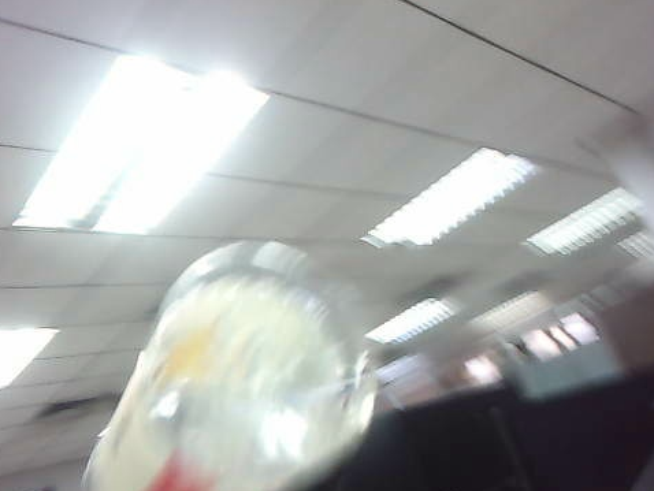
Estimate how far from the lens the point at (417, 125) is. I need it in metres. 3.00
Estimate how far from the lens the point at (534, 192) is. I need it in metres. 4.09
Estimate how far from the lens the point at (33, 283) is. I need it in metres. 3.18
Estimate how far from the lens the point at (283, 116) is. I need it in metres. 2.68
